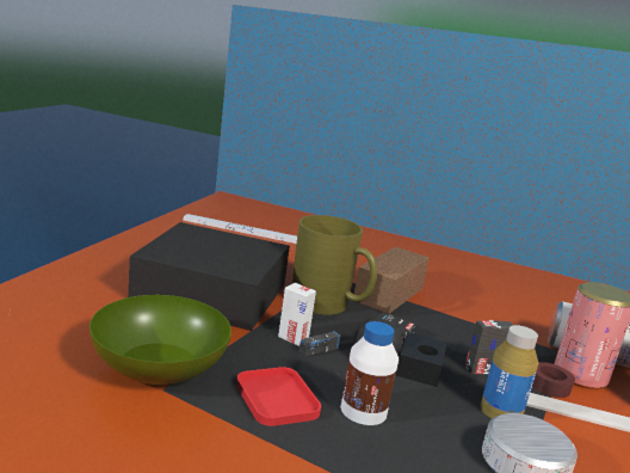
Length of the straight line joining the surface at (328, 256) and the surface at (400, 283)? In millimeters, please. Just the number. 136
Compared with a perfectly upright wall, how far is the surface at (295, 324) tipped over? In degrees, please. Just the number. 1
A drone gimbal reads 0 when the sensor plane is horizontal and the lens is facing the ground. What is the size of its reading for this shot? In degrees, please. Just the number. 71
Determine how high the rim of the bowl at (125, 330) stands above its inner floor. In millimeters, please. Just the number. 49
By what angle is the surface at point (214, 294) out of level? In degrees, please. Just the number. 90
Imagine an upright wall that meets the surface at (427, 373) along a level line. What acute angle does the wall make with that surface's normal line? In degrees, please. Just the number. 90
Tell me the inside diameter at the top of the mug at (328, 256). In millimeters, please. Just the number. 86
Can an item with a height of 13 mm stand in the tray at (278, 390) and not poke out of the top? no
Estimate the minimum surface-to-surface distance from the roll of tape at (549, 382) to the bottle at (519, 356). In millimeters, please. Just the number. 61
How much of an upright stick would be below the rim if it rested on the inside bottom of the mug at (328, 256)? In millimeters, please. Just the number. 115
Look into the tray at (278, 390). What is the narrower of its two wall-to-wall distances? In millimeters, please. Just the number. 71
